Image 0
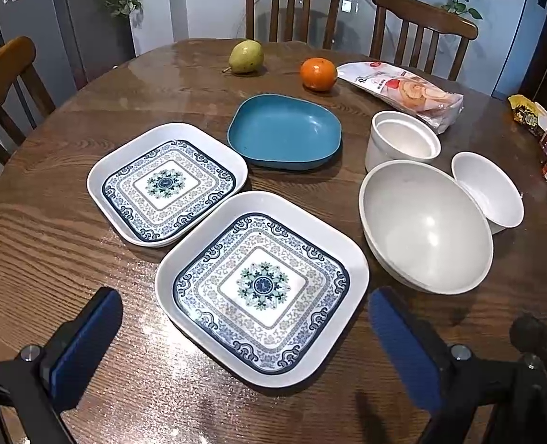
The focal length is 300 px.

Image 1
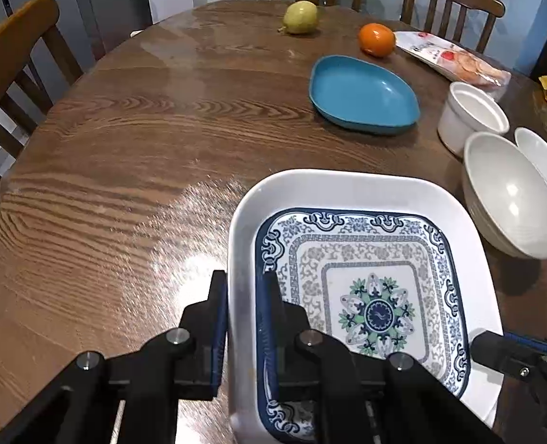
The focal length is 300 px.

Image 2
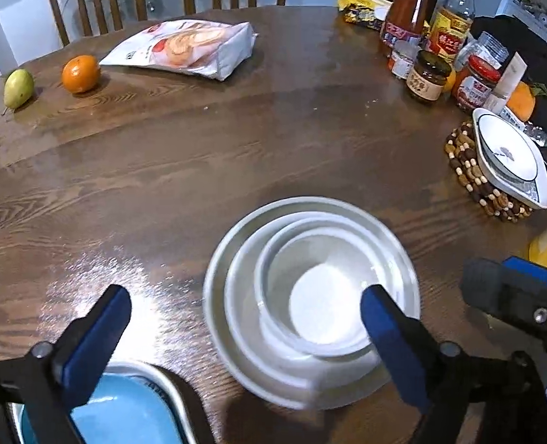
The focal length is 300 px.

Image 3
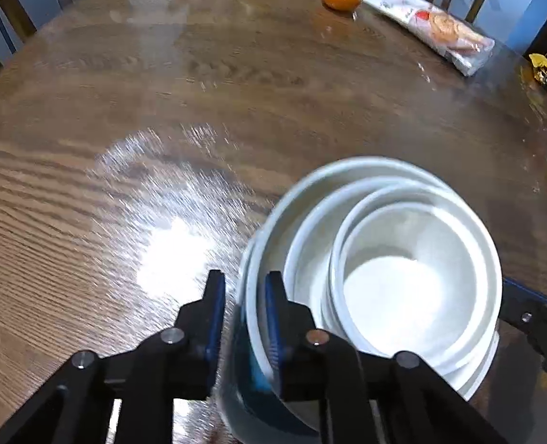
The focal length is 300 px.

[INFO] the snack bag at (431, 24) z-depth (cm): 30.8
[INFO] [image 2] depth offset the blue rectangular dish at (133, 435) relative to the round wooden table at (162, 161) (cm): -13.8
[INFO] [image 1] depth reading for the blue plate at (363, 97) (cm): 33.0
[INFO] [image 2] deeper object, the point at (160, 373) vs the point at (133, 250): point at (133, 250)
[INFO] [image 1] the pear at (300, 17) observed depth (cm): 38.6
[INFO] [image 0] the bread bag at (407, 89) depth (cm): 39.8
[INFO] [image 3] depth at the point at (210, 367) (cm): 7.3
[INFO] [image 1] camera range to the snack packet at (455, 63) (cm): 35.9
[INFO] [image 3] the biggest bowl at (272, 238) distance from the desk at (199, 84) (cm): 19.5
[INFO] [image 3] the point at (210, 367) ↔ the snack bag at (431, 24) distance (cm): 46.9
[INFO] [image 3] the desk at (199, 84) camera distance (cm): 24.8
